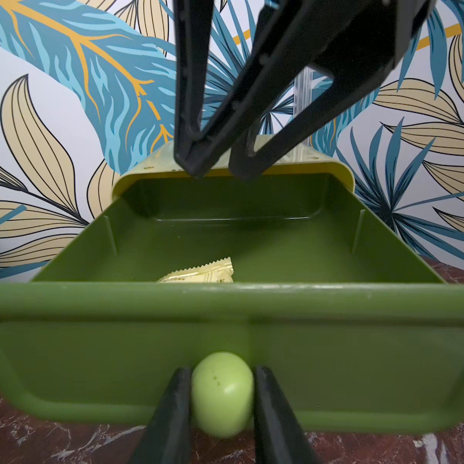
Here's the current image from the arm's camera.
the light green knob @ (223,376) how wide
About 1.9 cm, judging by the image.

